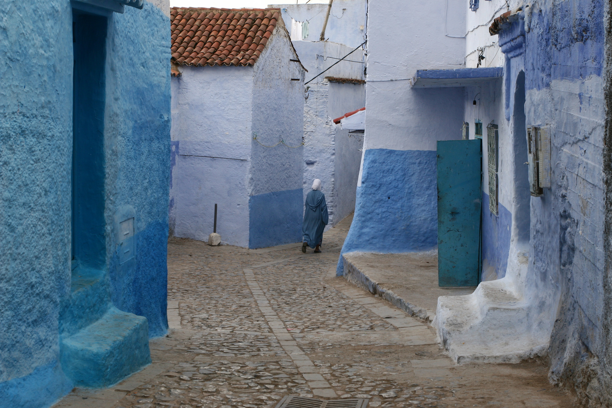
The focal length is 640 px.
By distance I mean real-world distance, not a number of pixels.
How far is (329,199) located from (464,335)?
1394cm

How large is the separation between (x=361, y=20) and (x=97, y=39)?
2280 centimetres

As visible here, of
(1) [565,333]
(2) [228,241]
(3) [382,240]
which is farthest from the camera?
(2) [228,241]

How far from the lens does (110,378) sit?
14.9 feet

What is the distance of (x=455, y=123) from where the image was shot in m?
10.9

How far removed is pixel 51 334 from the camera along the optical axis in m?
4.22

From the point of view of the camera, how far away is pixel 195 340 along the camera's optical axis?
679 centimetres

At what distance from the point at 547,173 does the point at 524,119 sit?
208cm

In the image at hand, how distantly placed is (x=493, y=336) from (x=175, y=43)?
41.9 ft

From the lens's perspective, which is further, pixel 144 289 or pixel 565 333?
pixel 144 289

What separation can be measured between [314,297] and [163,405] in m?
5.57

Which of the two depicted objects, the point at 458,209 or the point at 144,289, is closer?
the point at 144,289

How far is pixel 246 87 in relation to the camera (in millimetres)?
15164

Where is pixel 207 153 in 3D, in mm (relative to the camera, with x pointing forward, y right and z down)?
(15797, -2411, -1245)

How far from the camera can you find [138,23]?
5.93 meters

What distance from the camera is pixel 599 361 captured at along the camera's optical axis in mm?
3752

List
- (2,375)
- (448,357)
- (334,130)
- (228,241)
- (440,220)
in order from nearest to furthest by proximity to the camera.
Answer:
(2,375), (448,357), (440,220), (228,241), (334,130)

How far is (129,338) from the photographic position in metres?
4.88

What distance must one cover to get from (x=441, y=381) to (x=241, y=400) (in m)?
1.52

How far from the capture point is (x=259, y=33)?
15.8m

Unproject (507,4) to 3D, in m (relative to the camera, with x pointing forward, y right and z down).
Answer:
(7.27, 2.27, -2.25)

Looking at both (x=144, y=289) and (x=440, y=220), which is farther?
(x=440, y=220)

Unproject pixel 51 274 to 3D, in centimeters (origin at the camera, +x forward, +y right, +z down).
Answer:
(420, -166, 46)
